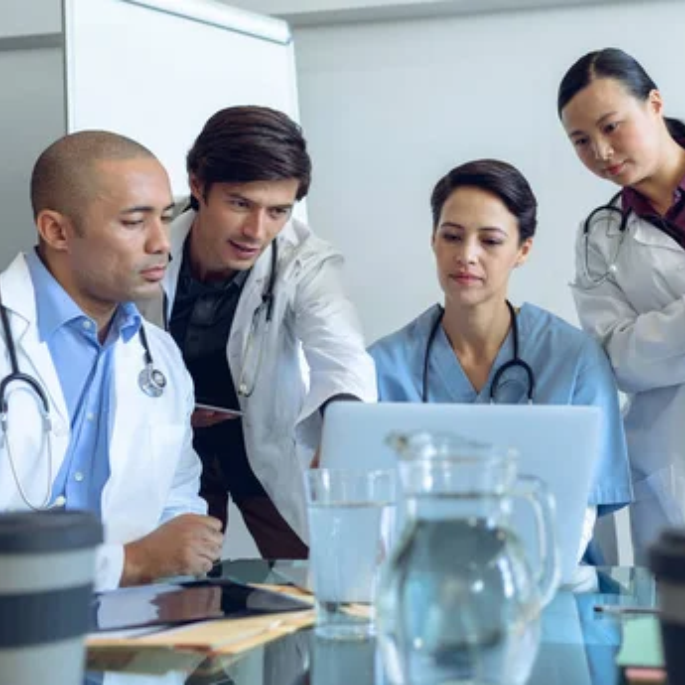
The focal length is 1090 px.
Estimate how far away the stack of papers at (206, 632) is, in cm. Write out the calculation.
Opposite edges: (92, 649), (295, 588)
Real size ≈ 19.2 cm
Size in the image = √((295 - 92)² + (649 - 588)²) = 212 px
Depth = focal length · real size / size in the image = 1090 · 19.2 / 212 = 98.7 cm
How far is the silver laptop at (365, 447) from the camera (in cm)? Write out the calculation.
Opposite edges: (319, 466), (596, 473)
Real size ≈ 31.9 cm
Size in the image = √((596 - 319)² + (473 - 466)²) = 277 px
Depth = focal length · real size / size in the image = 1090 · 31.9 / 277 = 125.5 cm
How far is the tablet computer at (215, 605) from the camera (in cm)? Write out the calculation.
Opposite edges: (92, 620), (310, 601)
Real size ≈ 23.5 cm
Size in the image = √((310 - 92)² + (620 - 601)²) = 219 px
Depth = focal length · real size / size in the image = 1090 · 23.5 / 219 = 117.0 cm
